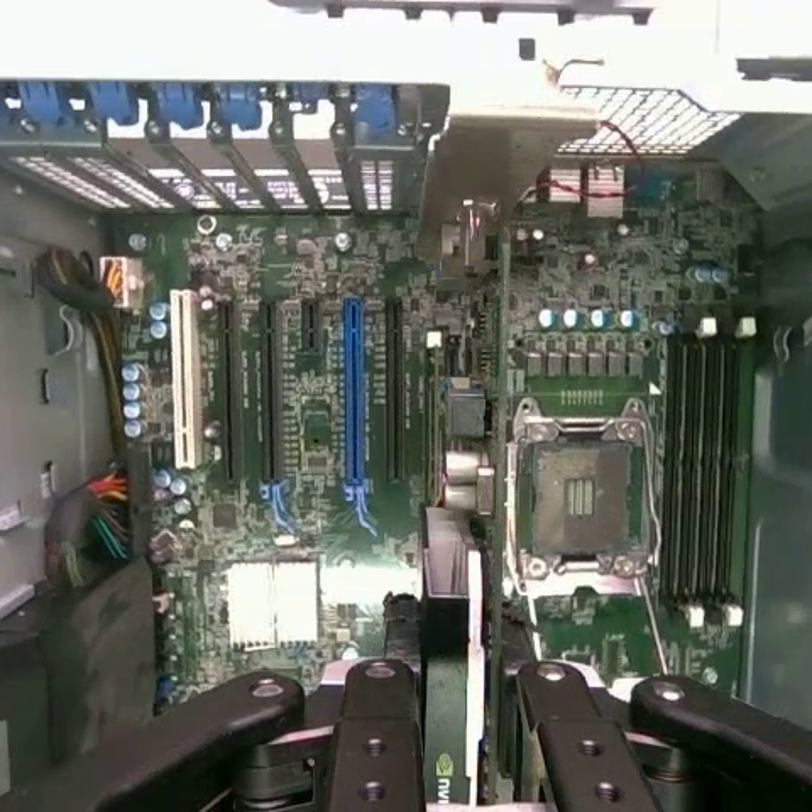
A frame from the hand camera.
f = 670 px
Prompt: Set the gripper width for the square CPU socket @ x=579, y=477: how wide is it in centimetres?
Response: 5.1 cm

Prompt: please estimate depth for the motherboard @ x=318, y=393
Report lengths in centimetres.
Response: 33.5 cm

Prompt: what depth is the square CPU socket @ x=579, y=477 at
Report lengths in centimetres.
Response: 34.3 cm

